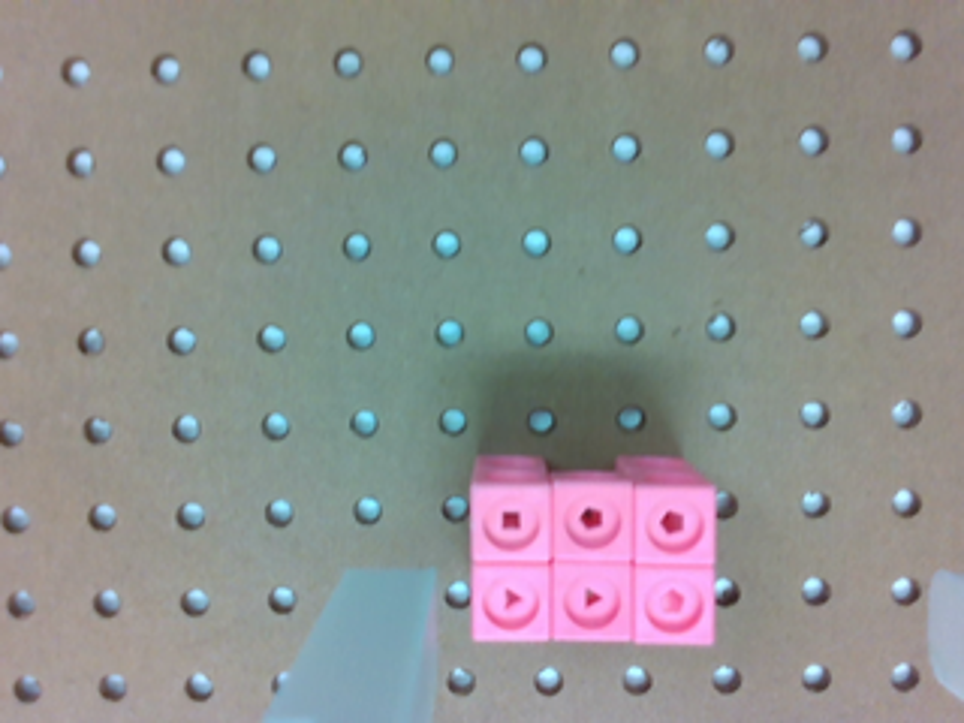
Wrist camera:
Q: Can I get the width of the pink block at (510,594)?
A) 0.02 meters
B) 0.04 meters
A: A) 0.02 meters
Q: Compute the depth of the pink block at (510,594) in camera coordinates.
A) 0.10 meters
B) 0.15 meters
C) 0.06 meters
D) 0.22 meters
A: D) 0.22 meters
